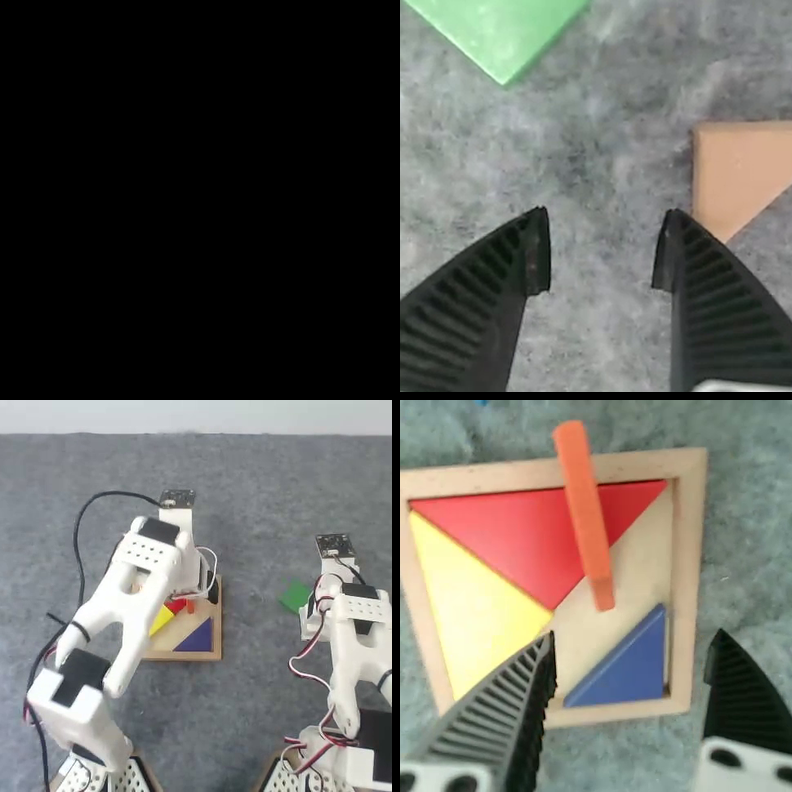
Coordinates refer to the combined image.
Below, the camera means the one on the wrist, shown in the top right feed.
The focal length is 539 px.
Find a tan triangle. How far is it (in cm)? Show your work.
Location: (752, 166)
Endpoints: (729, 122), (786, 188)
Size in the image = √((786 − 729)² + (188 − 122)²) = 87 px
True size ≈ 2.1 cm
Depth = focal length × true size / size in the image = 539 × 2.1 / 87 = 13.0 cm
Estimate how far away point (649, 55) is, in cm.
12.5
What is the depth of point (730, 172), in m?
0.126
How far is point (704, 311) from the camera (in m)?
0.096
